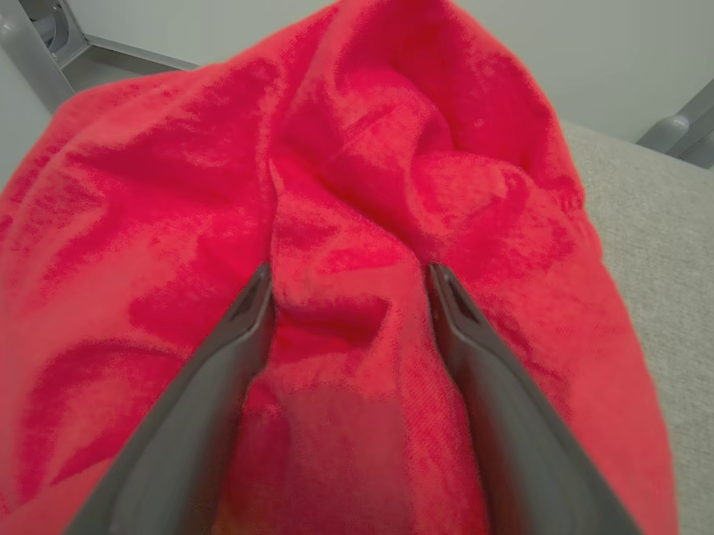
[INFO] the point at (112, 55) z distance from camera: 24.9 in
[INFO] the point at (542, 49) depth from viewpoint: 17.1 in
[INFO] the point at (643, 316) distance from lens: 6.3 in
